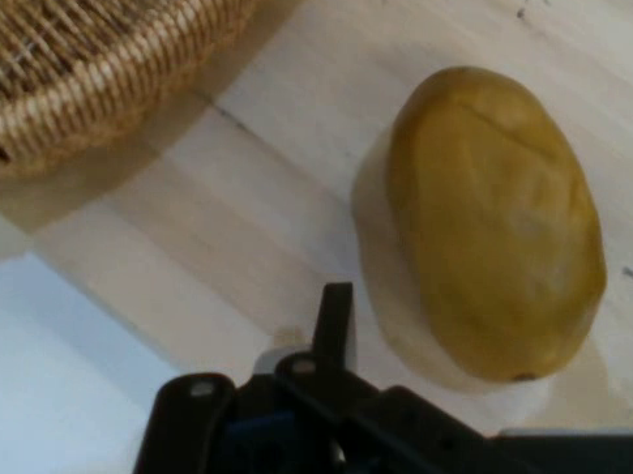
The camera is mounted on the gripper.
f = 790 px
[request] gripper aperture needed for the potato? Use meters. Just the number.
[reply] 0.053
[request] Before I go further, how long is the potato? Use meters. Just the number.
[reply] 0.088
